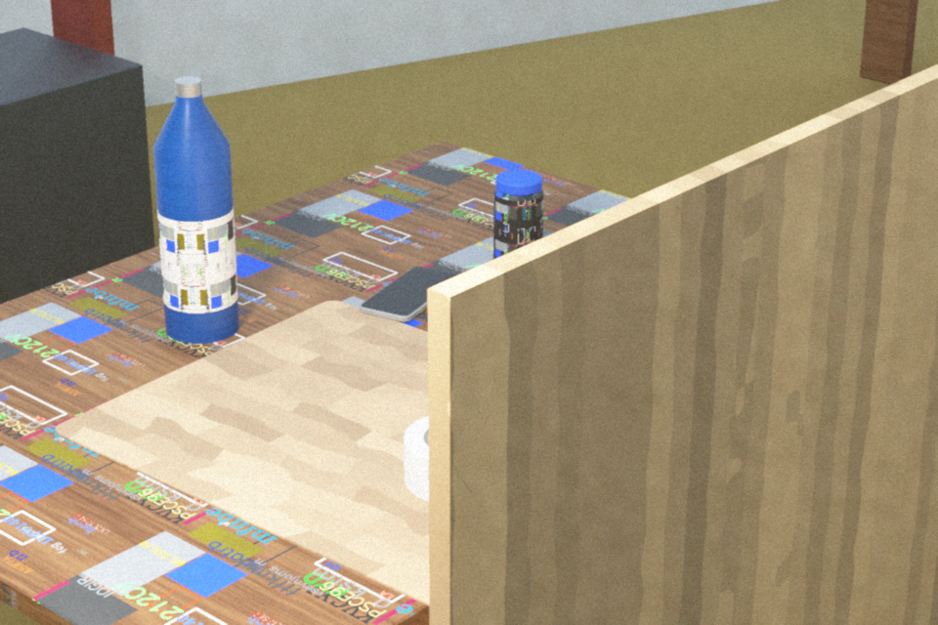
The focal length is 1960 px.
Please give distance of the phone seen at (405, 295) from the bottle seen at (195, 221). (in centimeters) Roughly is fine.
roughly 30 cm
Tell me how far it is between the spot at pixel (407, 273) and the jar seen at (517, 211). (in centimeters) Roughly is fine.
roughly 16 cm
Distance between the spot at pixel (504, 216) and the spot at pixel (336, 362) please
(in centimeters) Roughly is fine.
roughly 34 cm
is the camera less than 400 cm away from the bottle seen at (195, 221)
yes
